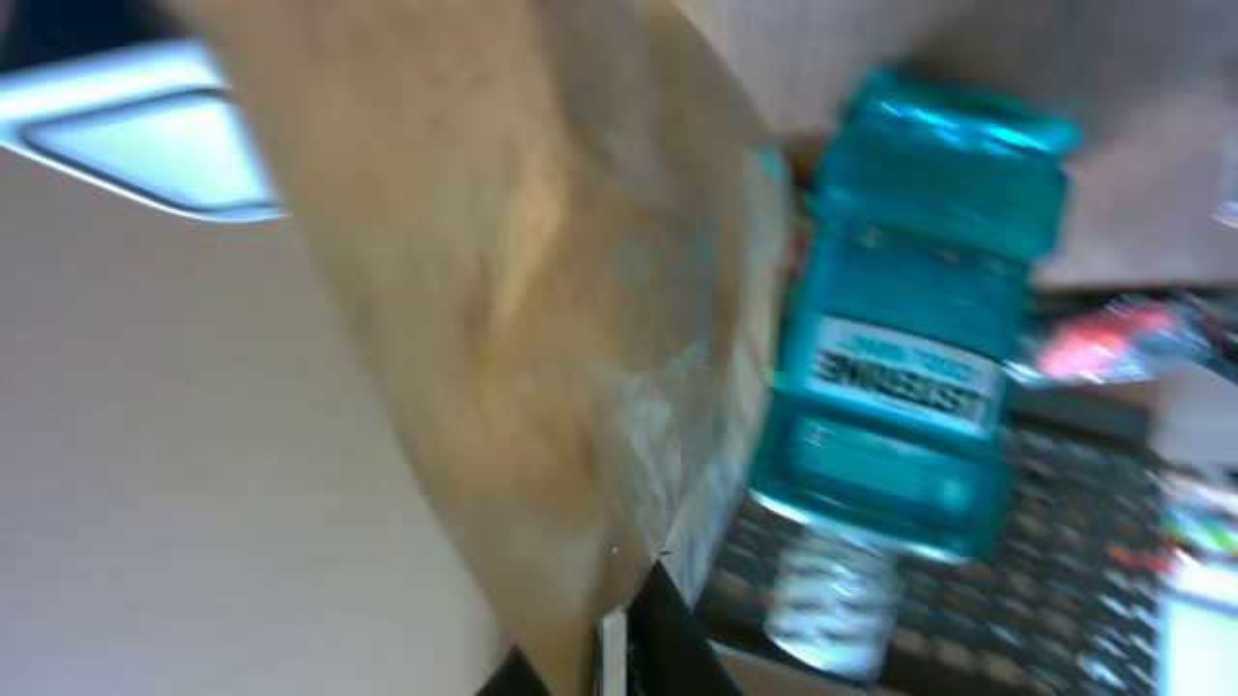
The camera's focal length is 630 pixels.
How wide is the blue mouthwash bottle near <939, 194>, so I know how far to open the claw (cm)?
It's about 7 centimetres across.
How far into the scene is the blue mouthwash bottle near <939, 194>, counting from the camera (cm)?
Around 19 centimetres.
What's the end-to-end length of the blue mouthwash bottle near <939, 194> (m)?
My estimate is 0.13 metres.
